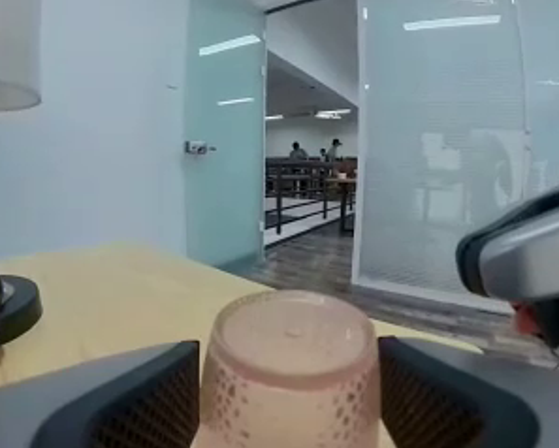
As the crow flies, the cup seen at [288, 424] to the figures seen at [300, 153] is 4.12 m.
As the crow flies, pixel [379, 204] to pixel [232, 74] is 1.47 m.
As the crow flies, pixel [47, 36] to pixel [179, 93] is 0.84 m.
